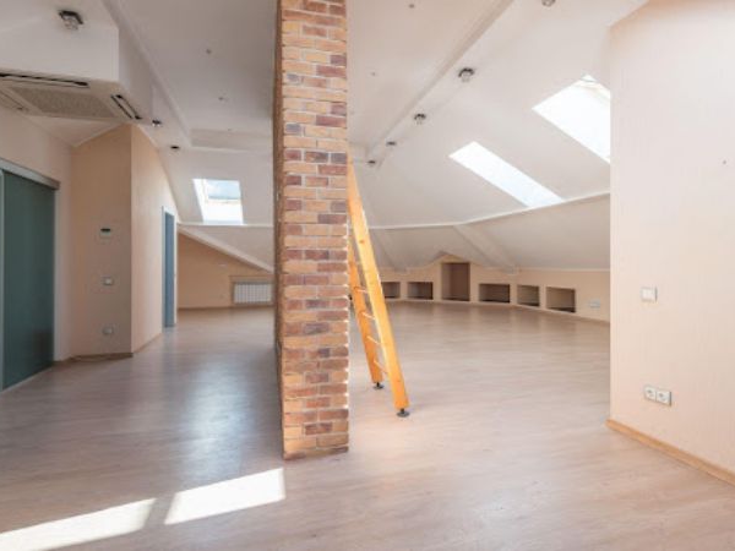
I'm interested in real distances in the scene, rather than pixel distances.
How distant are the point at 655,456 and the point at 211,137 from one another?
22.5 ft

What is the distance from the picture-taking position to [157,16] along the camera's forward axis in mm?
3545

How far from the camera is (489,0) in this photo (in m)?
3.18

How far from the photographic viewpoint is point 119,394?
3.98 m

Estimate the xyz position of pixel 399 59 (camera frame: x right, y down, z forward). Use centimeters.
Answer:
(33, -211, 425)

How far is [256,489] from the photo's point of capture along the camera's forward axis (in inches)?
87.6

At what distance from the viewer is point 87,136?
5209mm

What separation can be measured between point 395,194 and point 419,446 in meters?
7.12

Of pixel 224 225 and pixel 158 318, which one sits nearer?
pixel 158 318

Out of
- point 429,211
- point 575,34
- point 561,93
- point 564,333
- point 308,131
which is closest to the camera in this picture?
point 308,131

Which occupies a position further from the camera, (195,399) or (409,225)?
(409,225)

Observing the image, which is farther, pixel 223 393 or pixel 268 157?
pixel 268 157

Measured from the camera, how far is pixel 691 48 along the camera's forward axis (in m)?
2.35

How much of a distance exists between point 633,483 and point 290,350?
1.96m

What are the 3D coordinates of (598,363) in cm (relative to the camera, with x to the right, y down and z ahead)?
(267, 101, 488)

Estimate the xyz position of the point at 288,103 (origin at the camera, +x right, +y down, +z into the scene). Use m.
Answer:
(-0.44, -0.98, 2.51)

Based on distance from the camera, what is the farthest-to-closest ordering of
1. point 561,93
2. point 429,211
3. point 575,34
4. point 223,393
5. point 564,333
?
point 429,211
point 564,333
point 561,93
point 223,393
point 575,34

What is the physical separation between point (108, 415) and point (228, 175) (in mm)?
5947

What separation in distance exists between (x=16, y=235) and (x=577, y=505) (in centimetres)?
507

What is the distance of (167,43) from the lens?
4.00 meters

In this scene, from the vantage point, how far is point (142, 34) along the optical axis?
382cm

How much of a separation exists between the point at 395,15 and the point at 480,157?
3863 mm

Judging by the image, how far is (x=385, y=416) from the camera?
3.31 metres
